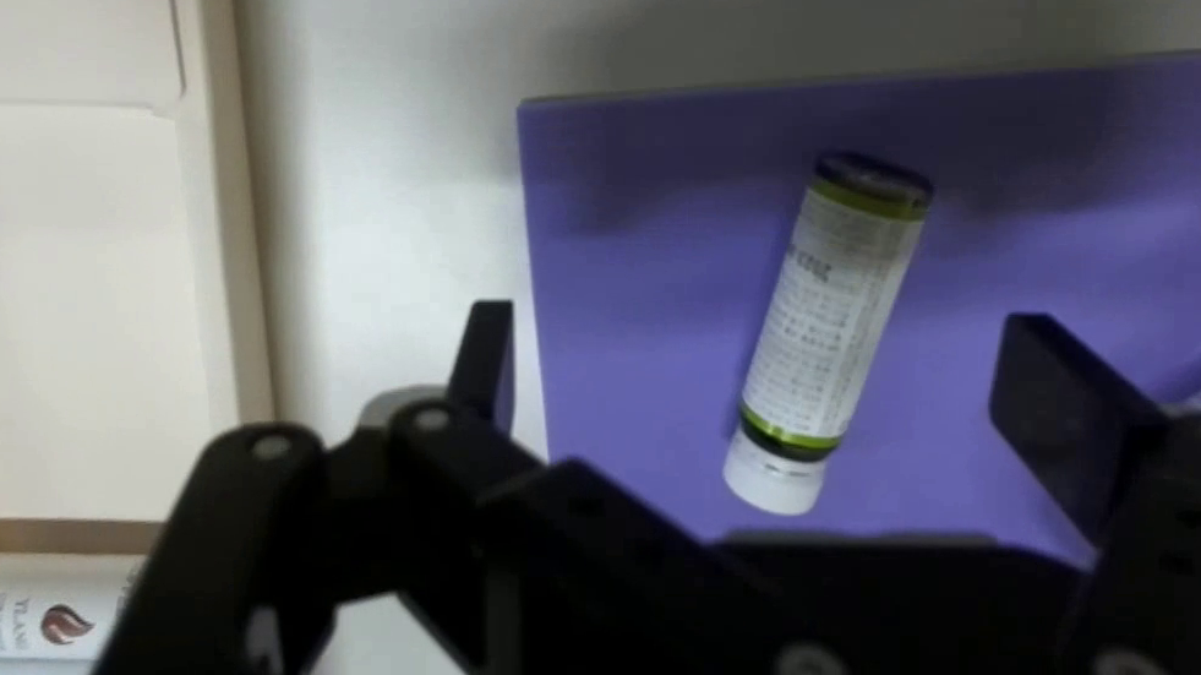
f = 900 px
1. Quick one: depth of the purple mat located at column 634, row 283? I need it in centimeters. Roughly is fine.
About 21cm.
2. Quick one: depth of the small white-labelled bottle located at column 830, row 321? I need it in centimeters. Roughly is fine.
About 19cm.
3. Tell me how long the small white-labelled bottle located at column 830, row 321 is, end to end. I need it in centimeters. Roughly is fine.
About 8cm.
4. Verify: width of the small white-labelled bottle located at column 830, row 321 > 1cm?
Yes.
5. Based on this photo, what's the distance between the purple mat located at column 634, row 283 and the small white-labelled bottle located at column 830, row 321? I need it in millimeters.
About 44mm.
